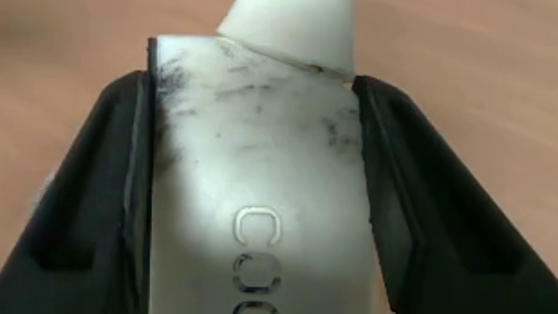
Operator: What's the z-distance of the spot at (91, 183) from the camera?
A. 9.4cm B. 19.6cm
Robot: A. 9.4cm
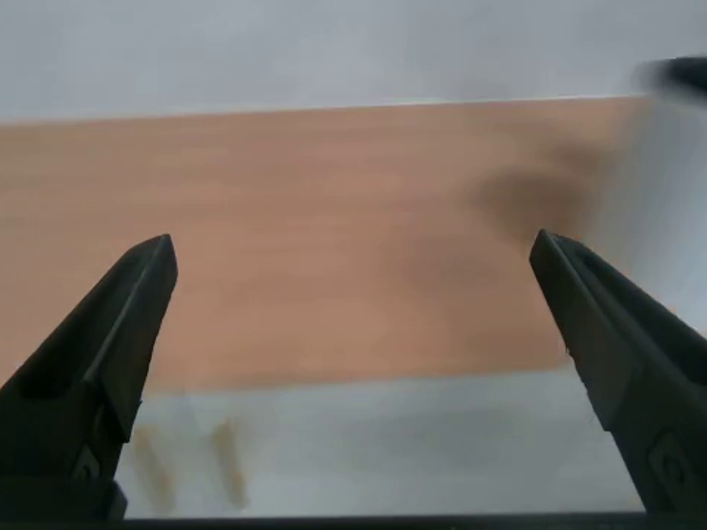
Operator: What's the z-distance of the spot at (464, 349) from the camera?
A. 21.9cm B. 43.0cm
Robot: B. 43.0cm
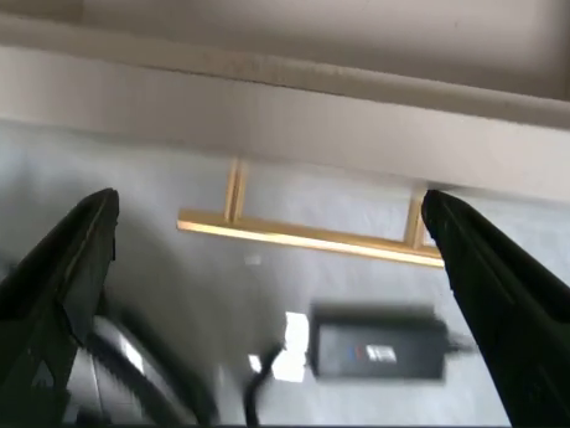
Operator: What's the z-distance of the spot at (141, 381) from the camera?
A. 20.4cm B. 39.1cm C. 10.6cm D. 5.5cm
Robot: B. 39.1cm
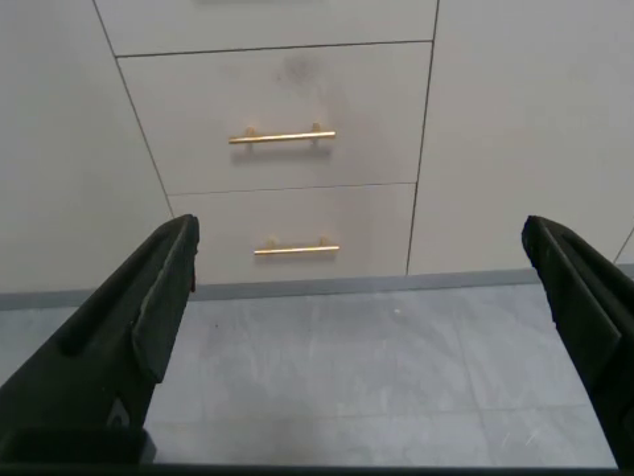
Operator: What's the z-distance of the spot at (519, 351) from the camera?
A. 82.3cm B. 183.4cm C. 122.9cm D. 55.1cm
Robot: A. 82.3cm
